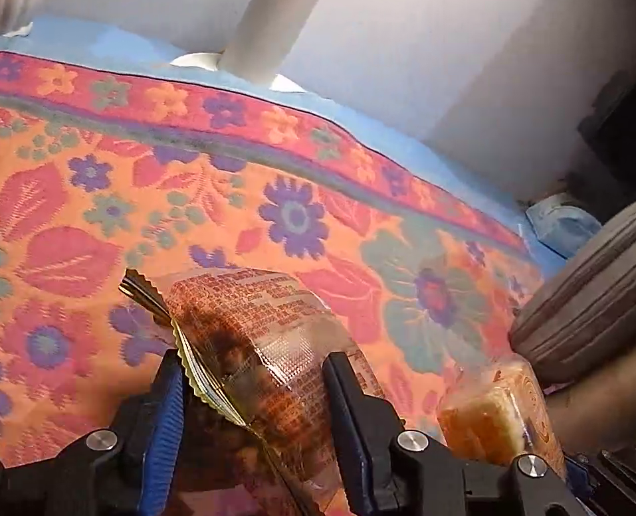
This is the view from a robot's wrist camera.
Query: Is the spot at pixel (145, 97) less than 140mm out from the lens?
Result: No
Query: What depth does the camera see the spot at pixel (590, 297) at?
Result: Looks like 243mm.
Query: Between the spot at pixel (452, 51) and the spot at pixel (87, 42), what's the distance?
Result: I get 371mm.
